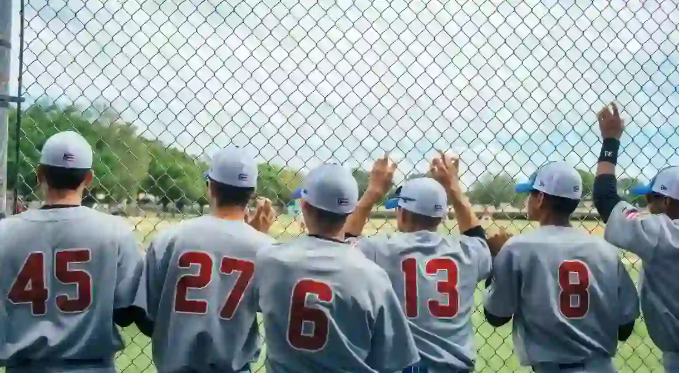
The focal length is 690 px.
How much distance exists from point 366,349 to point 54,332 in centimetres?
123

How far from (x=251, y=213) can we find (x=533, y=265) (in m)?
1.33

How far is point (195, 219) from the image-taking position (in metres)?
2.83

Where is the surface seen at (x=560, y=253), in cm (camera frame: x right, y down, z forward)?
(101, 31, 315)

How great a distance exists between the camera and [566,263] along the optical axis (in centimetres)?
314

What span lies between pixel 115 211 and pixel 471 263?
1774 millimetres

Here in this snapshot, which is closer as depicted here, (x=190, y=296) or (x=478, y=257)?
(x=190, y=296)

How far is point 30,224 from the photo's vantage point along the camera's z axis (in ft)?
8.92

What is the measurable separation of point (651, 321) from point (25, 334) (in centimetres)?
284

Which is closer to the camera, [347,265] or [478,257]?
[347,265]

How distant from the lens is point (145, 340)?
8164mm

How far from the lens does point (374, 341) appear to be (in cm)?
269

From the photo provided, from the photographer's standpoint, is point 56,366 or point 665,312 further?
point 665,312

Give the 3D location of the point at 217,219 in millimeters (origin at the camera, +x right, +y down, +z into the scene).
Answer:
(-501, 137, 2818)

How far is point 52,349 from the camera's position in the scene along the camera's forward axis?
270 centimetres

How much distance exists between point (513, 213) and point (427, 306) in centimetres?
116

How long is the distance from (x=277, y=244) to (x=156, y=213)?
1557 mm

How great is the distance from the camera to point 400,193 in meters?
3.29

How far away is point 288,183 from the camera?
3.51m

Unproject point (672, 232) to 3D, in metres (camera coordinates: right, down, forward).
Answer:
(1.58, 0.22, 3.26)

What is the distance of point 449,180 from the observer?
11.0 feet
